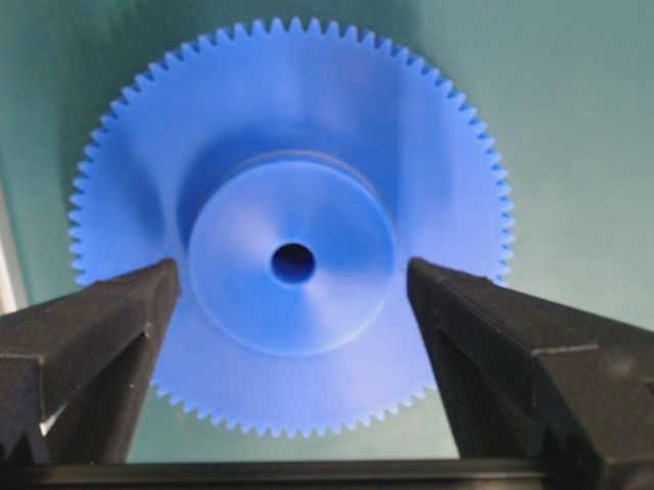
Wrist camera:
[request] Could you estimate how far the large gear at (x=291, y=153) is from the camera in centimeters? A rough figure will do.
[reply] 19 cm.
[request] Depth reading at the spot at (x=606, y=401) in centimeters? A rough figure will do.
[reply] 9 cm.
[request] what's the real distance the spot at (x=606, y=401) to the spot at (x=373, y=101)
Measure in centimeters. A rough figure will do.
[reply] Straight line: 12 cm.
[request] Please report the distance between the lens and the spot at (x=102, y=25). Measure in centimeters. A rough figure will do.
[reply] It's about 19 cm away.
